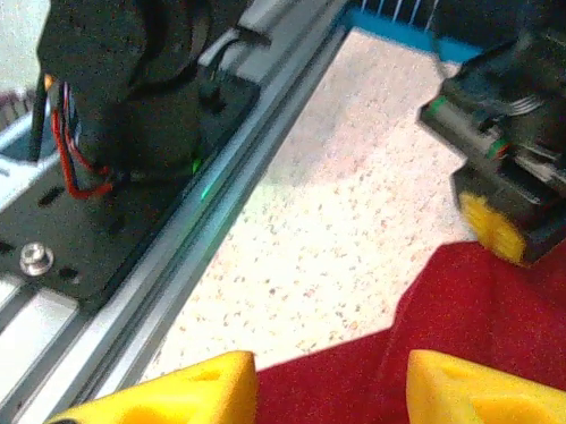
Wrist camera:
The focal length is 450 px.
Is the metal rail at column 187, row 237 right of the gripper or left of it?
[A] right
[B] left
[B] left

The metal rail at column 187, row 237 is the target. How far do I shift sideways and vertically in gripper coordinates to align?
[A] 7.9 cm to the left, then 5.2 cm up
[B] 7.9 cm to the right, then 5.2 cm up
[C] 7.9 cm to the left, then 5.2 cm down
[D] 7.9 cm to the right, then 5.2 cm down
[C] 7.9 cm to the left, then 5.2 cm down

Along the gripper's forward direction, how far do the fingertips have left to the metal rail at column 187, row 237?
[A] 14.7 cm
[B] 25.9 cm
[A] 14.7 cm

